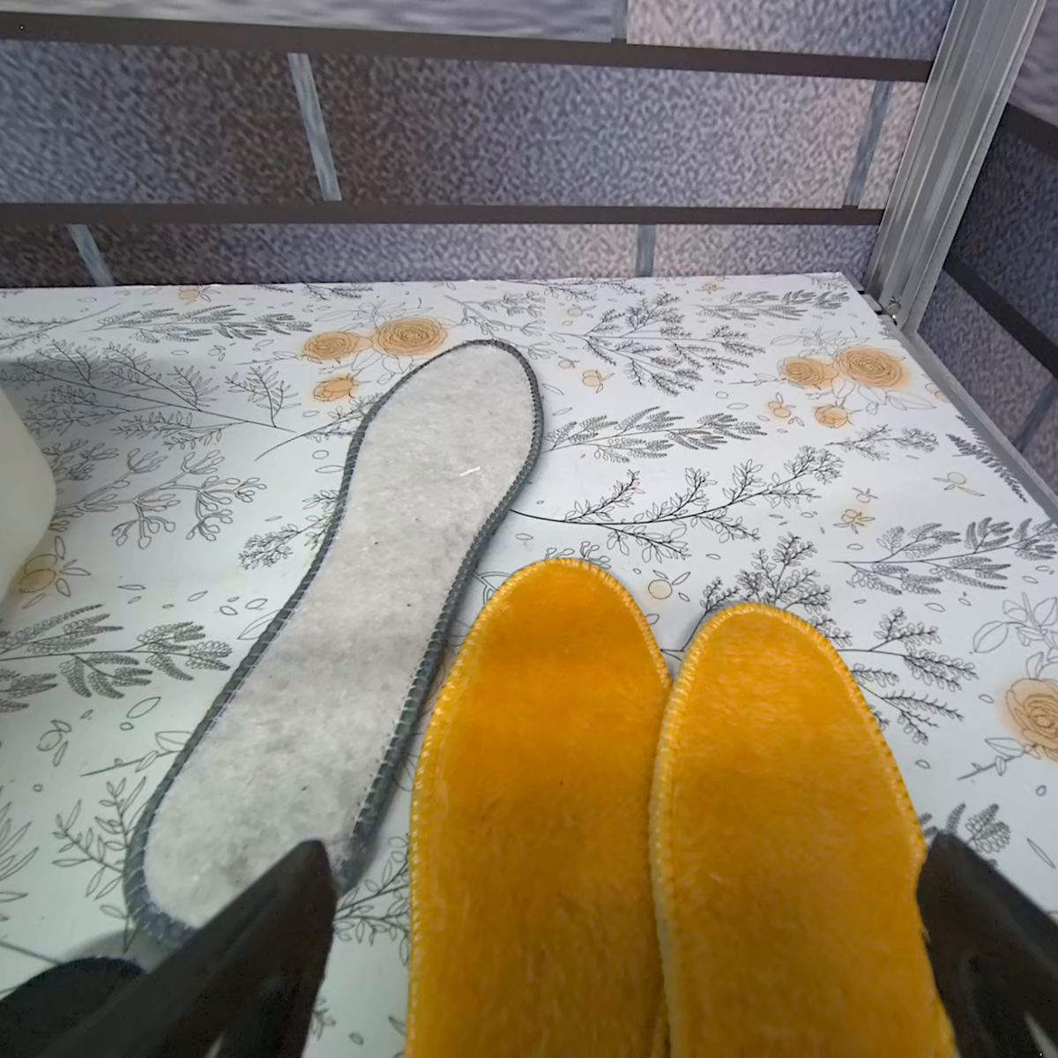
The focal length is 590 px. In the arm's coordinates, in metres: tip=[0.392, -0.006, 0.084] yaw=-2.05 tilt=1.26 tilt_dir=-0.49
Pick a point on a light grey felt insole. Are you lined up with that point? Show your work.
Light grey felt insole: at (281, 769)
Where the gripper would land, going straight down: (609, 967)
Gap right in the picture: about -0.093 m
Gap up in the picture: about 0.043 m
Picture right, in the arm's axes = (cos(yaw), sin(yaw)) = (cos(-2.05), sin(-2.05)) = (-0.461, -0.887)
Picture up, in the arm's axes = (-sin(yaw), cos(yaw)) = (0.887, -0.461)
Move = gap right * picture right + gap up * picture up = -0.093 * (-0.461, -0.887) + 0.043 * (0.887, -0.461) = (0.081, 0.063) m
Target = tip + move = (0.392, -0.006) + (0.081, 0.063) = (0.473, 0.057) m
Length of the move = sqrt(0.081^2 + 0.063^2) = 0.103 m
Lined up (within 0.02 m)? 0.103 >= 0.02, so no
